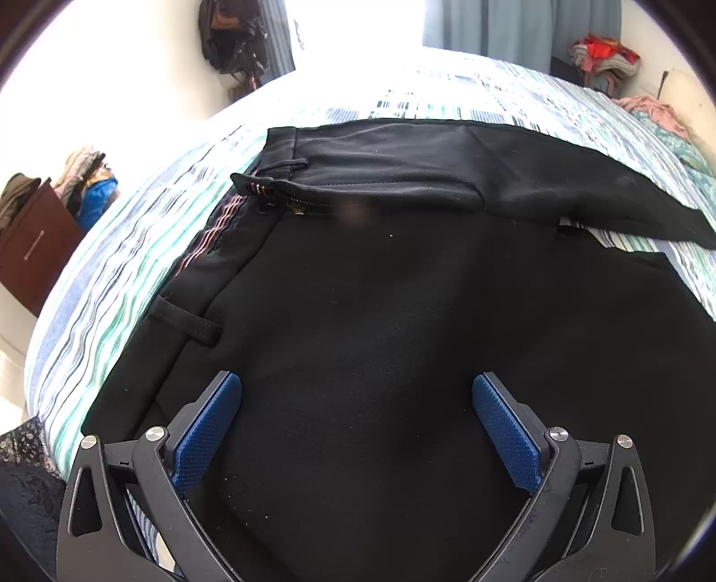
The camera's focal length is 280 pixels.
**depth of the spot at (519, 461)
Answer in a sentence.**
The distance from the camera to the spot at (519, 461) is 0.062 m.

**The spot at (386, 332) is how far from the camera? Answer in a sentence.**
The spot at (386, 332) sits 0.111 m from the camera.

**Along the viewing direction, how far away is the spot at (218, 474)? Answer in a sentence.**
Looking through the camera, the spot at (218, 474) is about 0.081 m away.

